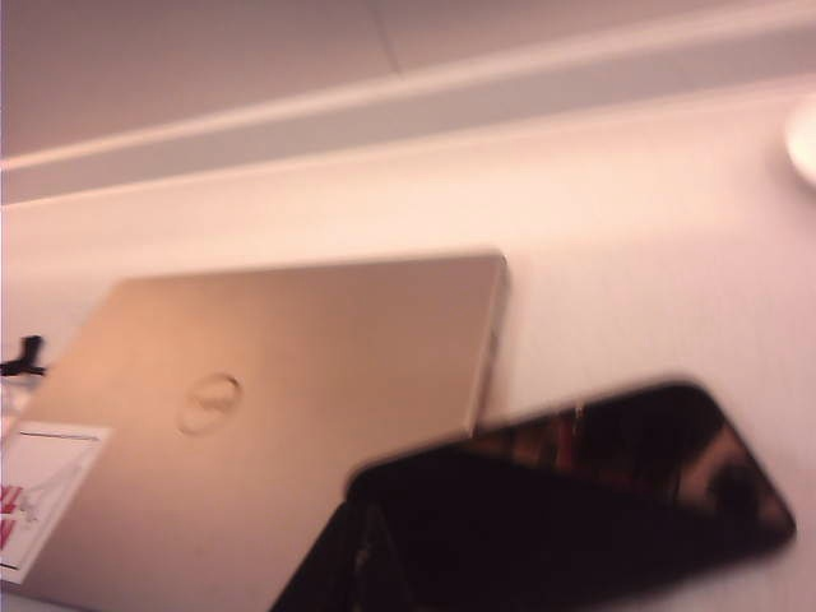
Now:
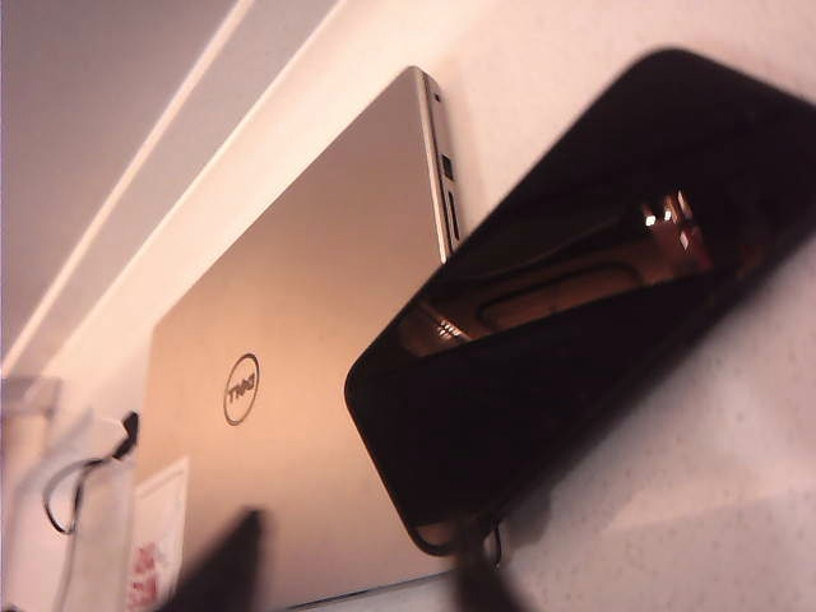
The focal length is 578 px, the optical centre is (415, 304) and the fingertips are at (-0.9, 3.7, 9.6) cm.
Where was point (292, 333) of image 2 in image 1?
[292, 390]
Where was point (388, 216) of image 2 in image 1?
[430, 353]
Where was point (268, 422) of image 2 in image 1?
[229, 453]
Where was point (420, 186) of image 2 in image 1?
[470, 350]
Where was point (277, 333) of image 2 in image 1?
[276, 380]
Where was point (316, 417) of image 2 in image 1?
[288, 480]
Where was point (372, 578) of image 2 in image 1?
out of view
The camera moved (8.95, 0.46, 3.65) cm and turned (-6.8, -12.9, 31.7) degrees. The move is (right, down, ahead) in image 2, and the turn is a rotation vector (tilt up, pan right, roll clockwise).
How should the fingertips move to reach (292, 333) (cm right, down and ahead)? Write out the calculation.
In image 1: (292, 390)
Lens distortion: small
Corrected for the turn = (292, 390) rotated by (6.8, 12.9, -31.7) degrees = (462, 339)
Parallax in x = 462 - 292 = 170 px
Pixels from centre = 462 - 415 = 47 px
Depth = (focal length × move right - pixels from centre × move ahead) / parallax = (578 × 8.95 - 47 × 3.65) / 170 = (5173.1 - 171.55) / 170 = 5001.55 / 170 = 29.4 cm
Right of the camera = (x - centre x) × depth / focal length = (292 - 415) × 29.4 / 578 = -6.3 cm
Down from the camera = (y - centre y) × depth / focal length = (333 - 304) × 29.4 / 578 = 1.5 cm
From the fingertips = (right, down, depth) - fingertips = (-6.3, 1.5, 29.4) - (-0.9, 3.7, 9.6) = (-5.4, -2.2, 19.8) cm
Between the fingers? no
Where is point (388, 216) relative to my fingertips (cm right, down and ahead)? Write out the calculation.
In image 1: (430, 353)
Lens distortion: small
Corrected for the turn = (430, 353) rotated by (6.8, 12.9, -31.7) degrees = (562, 236)
Parallax in x = 562 - 388 = 174 px
Pixels from centre = 562 - 415 = 147 px
Depth = (focal length × move right - pixels from centre × move ahead) / parallax = (578 × 8.95 - 147 × 3.65) / 174 = (5173.1 - 536.55) / 174 = 4636.55 / 174 = 26.6 cm
Right of the camera = (x - centre x) × depth / focal length = (388 - 415) × 26.6 / 578 = -1.2 cm
Down from the camera = (y - centre y) × depth / focal length = (216 - 304) × 26.6 / 578 = -4.0 cm
From the fingertips = (right, down, depth) - fingertips = (-1.2, -4.0, 26.6) - (-0.9, 3.7, 9.6) = (-0.3, -7.7, 17.0) cm
Between the fingers? no
